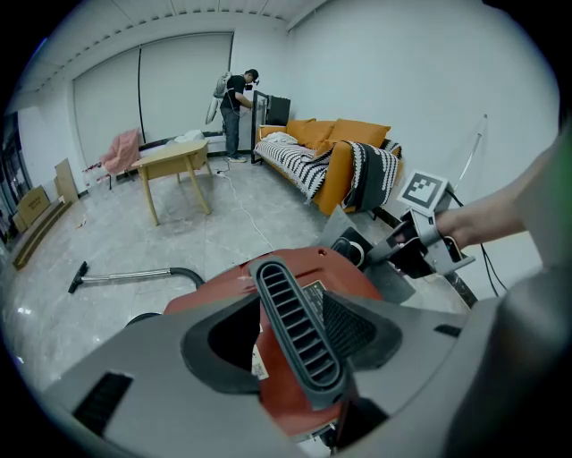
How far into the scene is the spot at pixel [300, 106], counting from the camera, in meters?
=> 1.74
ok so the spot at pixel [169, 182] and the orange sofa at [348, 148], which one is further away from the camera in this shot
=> spot at pixel [169, 182]
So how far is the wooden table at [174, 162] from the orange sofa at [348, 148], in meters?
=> 0.95
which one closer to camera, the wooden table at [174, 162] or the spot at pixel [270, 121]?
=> wooden table at [174, 162]
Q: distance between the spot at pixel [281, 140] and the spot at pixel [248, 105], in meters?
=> 1.00
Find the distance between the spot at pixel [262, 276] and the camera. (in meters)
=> 0.10
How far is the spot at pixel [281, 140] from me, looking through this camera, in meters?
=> 1.45
